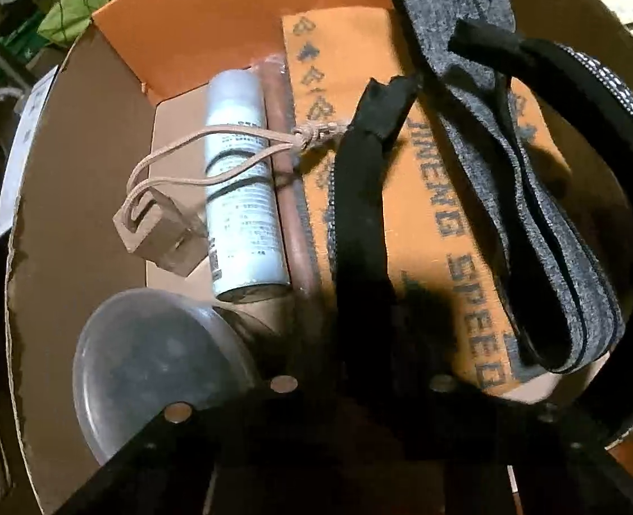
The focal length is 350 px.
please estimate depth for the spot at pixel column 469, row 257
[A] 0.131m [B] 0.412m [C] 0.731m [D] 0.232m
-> [A] 0.131m
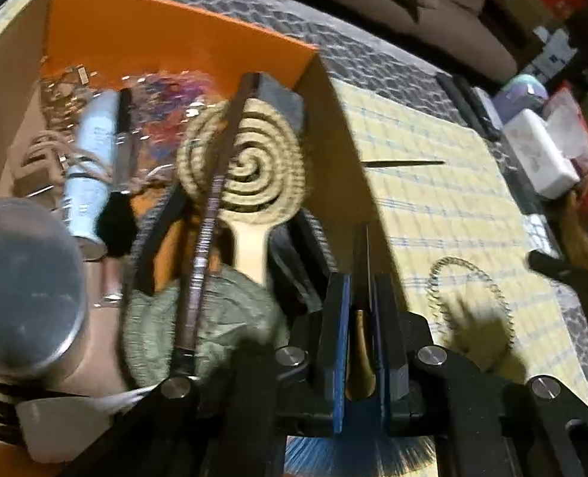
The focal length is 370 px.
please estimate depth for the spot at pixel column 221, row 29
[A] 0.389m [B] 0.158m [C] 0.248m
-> [C] 0.248m
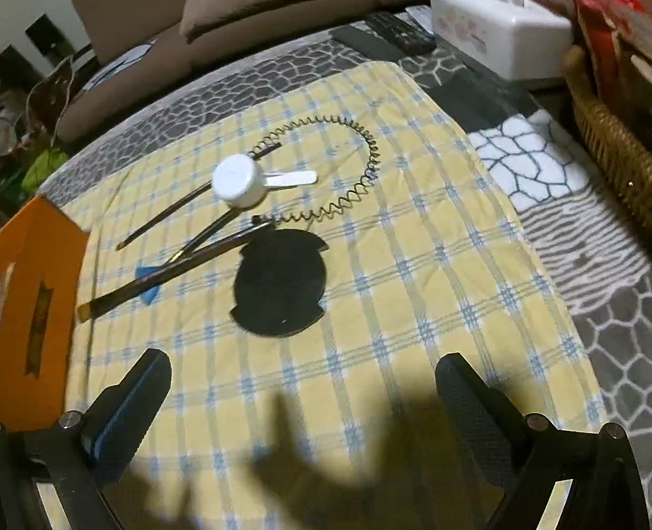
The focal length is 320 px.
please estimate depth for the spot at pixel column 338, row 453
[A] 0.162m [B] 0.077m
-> [A] 0.162m
